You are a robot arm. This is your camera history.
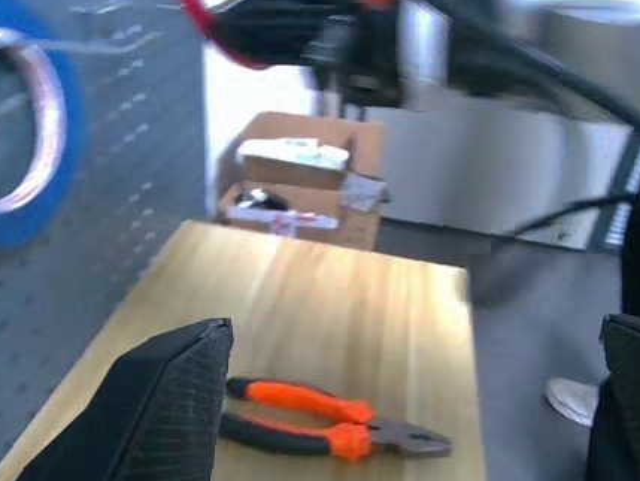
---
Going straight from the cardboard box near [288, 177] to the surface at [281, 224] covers 0.102 meters.
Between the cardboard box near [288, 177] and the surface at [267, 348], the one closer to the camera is the surface at [267, 348].
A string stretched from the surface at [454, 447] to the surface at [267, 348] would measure 0.158 meters.
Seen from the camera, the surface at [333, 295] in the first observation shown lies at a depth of 0.520 meters.
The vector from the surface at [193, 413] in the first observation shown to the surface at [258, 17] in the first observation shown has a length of 0.222 meters.
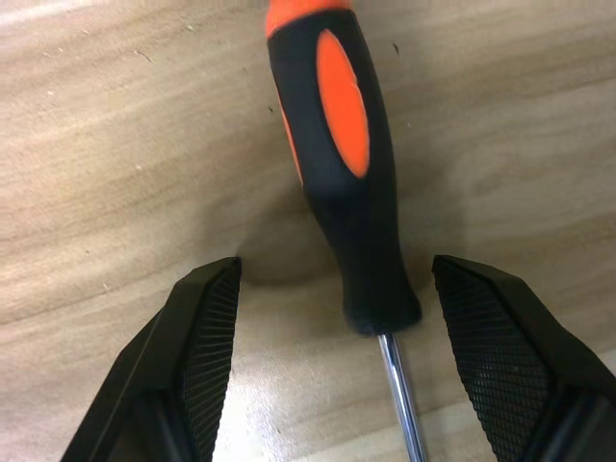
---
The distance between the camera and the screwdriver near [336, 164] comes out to 0.085 meters.
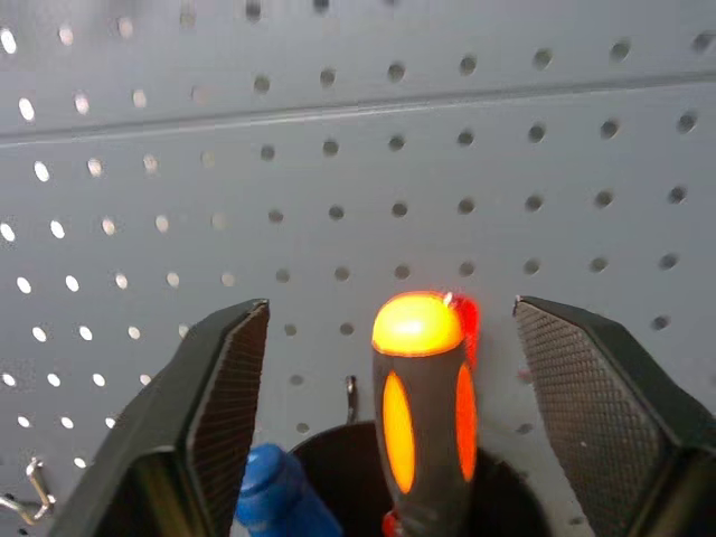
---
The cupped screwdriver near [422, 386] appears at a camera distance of 0.110 meters.
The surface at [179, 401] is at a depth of 0.065 meters.
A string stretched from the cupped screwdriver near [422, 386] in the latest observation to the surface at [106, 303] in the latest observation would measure 0.160 meters.
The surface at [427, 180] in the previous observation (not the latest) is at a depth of 0.102 meters.
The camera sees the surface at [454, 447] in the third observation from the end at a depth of 0.375 meters.
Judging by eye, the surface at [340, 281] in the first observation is 0.540 meters from the camera.
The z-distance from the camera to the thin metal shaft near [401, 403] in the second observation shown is 0.100 meters.
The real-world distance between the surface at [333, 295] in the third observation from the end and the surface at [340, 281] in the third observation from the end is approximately 0.024 meters.
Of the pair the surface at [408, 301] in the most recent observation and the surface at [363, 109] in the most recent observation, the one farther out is the surface at [363, 109] in the most recent observation.
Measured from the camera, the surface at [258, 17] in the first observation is 0.268 meters away.
